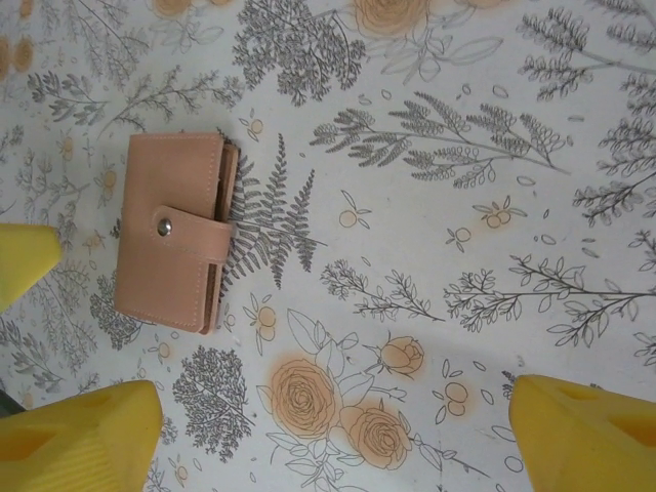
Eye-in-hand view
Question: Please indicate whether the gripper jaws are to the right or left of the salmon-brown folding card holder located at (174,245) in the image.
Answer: right

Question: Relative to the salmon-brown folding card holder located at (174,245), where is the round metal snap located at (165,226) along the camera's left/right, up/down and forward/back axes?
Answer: 0.6 cm left; 1.0 cm up; 0.2 cm forward

